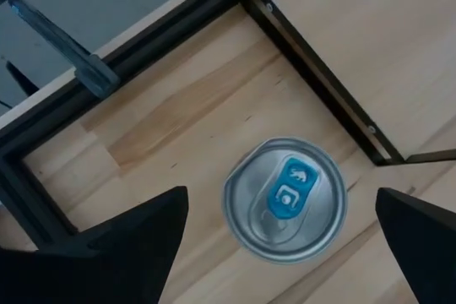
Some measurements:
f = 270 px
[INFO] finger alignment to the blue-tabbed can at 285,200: left 1 millimeter and up 0 millimeters
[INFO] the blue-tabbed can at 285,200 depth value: 111 millimeters
